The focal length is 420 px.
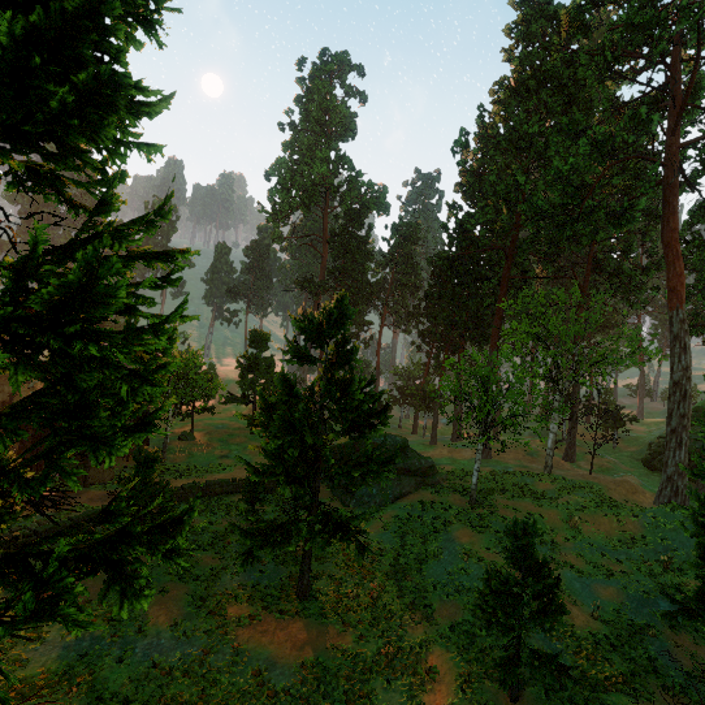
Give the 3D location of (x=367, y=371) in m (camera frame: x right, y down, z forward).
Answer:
(2.77, 3.26, 72.23)

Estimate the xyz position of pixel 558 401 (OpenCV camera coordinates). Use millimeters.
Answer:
(18213, 4279, 35589)

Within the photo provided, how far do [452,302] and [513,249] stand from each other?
8.61 metres

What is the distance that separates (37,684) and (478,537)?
19429mm

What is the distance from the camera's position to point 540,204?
29069 mm

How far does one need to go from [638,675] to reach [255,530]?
15.8 m

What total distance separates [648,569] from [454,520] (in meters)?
10.6

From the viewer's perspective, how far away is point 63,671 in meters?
14.5

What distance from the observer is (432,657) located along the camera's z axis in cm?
1597

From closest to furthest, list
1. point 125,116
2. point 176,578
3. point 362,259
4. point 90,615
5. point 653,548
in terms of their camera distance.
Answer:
point 125,116
point 90,615
point 176,578
point 653,548
point 362,259

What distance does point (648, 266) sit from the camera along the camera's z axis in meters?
38.5

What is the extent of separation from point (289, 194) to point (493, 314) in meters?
32.6

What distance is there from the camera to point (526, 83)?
36.5m

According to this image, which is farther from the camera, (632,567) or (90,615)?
(632,567)

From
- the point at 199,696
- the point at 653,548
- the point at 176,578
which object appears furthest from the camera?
the point at 653,548

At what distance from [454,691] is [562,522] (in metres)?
14.8

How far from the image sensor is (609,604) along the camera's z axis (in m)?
18.7

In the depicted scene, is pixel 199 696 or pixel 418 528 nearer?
pixel 199 696

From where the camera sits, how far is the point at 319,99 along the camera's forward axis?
62.4 m

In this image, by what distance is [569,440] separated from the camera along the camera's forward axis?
41139 mm

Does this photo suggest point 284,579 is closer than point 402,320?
Yes

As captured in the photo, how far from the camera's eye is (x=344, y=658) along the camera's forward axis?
16.3 metres

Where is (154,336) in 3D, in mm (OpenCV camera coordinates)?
(-3160, -261, 6878)
